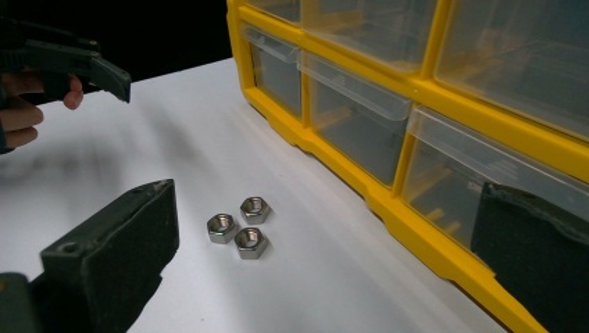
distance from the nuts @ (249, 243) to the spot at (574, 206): 191mm
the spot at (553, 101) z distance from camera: 123mm
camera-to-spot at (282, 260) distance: 224mm
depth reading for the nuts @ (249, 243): 233mm
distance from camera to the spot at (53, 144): 362mm
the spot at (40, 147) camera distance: 360mm
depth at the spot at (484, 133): 148mm
